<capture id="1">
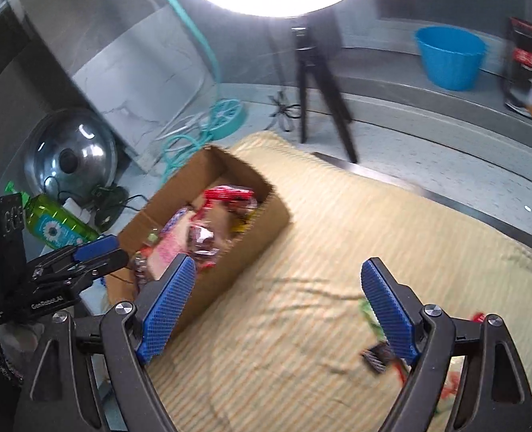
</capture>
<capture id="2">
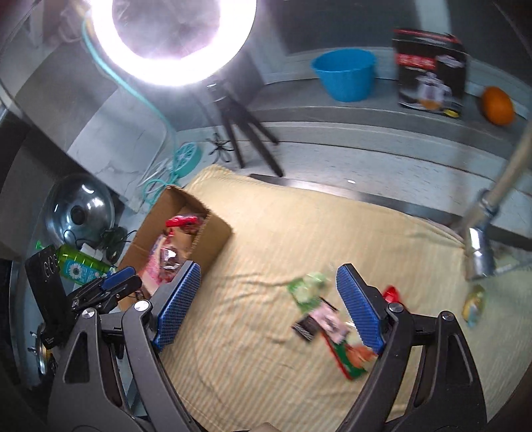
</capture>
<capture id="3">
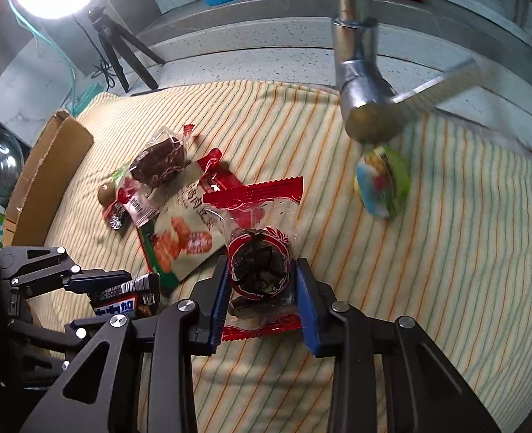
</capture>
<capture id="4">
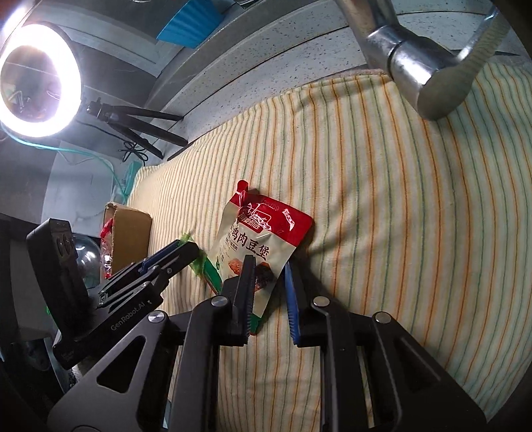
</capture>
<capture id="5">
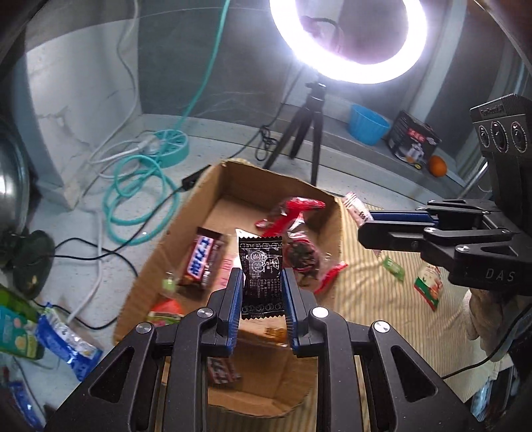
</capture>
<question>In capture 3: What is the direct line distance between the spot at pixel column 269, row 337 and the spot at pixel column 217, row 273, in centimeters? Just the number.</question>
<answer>5.5</answer>
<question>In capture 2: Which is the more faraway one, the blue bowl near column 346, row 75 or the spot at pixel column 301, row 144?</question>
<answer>spot at pixel column 301, row 144</answer>
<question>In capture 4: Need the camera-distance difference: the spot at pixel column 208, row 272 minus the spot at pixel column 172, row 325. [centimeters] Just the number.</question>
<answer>10.5</answer>
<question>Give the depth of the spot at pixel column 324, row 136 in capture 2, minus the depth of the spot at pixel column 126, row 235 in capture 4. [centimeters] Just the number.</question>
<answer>11.2</answer>
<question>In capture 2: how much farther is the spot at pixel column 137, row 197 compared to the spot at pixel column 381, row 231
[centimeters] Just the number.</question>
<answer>34.5</answer>
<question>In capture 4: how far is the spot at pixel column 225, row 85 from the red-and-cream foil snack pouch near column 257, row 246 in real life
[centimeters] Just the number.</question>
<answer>30.5</answer>
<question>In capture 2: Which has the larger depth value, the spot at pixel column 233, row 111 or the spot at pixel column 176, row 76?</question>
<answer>spot at pixel column 233, row 111</answer>
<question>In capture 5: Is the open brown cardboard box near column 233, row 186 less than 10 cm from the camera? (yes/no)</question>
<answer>no</answer>
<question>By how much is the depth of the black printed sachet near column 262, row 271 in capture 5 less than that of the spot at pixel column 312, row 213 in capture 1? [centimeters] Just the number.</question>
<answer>17.4</answer>
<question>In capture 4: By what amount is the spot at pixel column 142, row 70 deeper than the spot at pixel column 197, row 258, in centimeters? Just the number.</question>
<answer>16.1</answer>
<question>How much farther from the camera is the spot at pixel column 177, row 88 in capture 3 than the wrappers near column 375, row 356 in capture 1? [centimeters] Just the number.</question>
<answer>7.2</answer>
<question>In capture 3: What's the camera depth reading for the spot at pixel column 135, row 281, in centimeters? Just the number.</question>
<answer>13.8</answer>
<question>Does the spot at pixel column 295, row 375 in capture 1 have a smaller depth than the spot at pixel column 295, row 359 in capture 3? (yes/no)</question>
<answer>no</answer>
